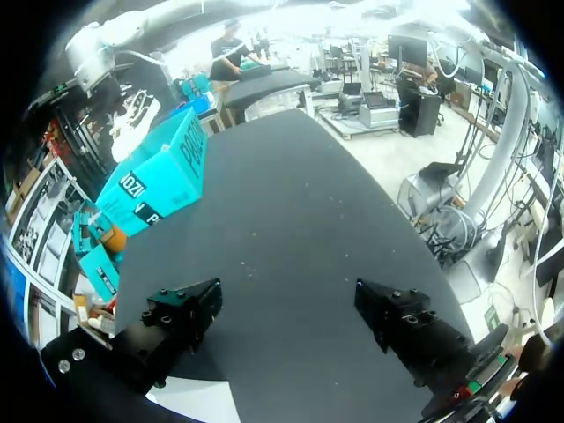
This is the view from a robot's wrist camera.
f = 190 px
How long would a straight line from the point at (245, 152) to the point at (172, 302) be in inches? Leave out the unit.
=> 20.1
How long would a straight line from the point at (296, 358) to the point at (275, 88) be in inches? Leave out the unit.
=> 54.6
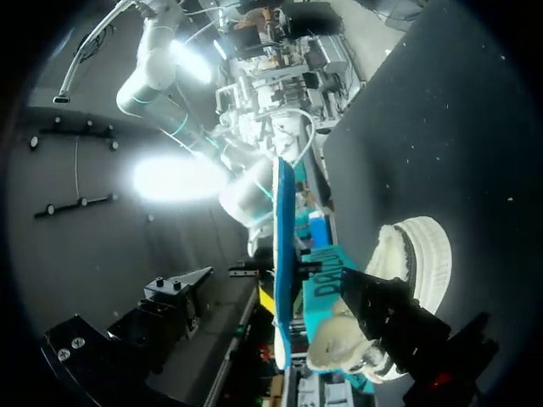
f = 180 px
How long would a straight line from the point at (127, 169) to the point at (365, 161) be in inches? Leave out the unit.
=> 117.8
How long would a straight line from the point at (370, 158) to the point at (324, 91) be in inches? Leave out the unit.
=> 84.8
